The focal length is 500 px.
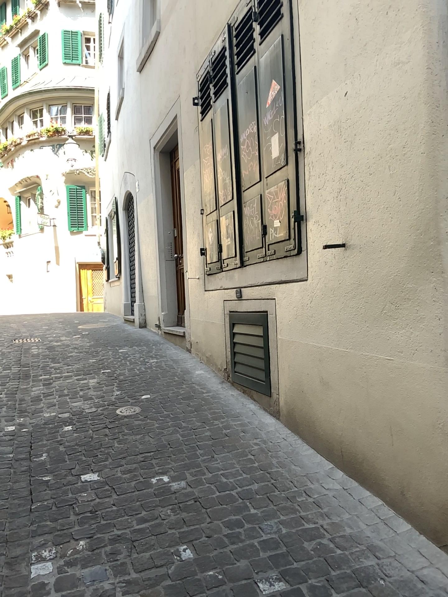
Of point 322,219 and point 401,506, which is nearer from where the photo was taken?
point 401,506

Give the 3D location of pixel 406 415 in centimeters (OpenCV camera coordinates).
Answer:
(81, 53, 222)

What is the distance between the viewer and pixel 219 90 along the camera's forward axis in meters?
4.23

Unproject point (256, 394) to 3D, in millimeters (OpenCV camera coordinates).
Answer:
(249, 765, 3914)

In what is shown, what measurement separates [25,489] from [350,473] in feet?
5.73

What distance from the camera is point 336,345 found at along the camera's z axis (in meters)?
2.75

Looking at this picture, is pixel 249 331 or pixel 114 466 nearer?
pixel 114 466

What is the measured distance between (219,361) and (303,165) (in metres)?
2.33

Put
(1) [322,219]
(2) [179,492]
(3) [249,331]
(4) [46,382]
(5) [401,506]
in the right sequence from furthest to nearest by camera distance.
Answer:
(4) [46,382]
(3) [249,331]
(1) [322,219]
(2) [179,492]
(5) [401,506]

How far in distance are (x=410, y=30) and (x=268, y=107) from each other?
148cm

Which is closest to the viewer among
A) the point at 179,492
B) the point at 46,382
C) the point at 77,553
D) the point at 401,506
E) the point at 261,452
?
the point at 77,553

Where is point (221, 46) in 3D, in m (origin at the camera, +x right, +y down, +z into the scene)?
(-0.03, -2.10, 4.18)

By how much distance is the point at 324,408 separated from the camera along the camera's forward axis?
2920mm

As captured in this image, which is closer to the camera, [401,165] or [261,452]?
[401,165]

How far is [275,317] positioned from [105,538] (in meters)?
1.85

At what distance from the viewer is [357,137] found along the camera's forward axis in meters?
2.44

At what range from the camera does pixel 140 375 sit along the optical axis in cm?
486

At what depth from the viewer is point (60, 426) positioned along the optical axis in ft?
11.7

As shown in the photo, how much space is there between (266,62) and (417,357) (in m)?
2.38

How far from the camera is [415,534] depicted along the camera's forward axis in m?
2.19

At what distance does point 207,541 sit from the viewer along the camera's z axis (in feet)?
7.13

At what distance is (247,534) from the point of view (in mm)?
2215

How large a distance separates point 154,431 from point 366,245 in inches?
76.7
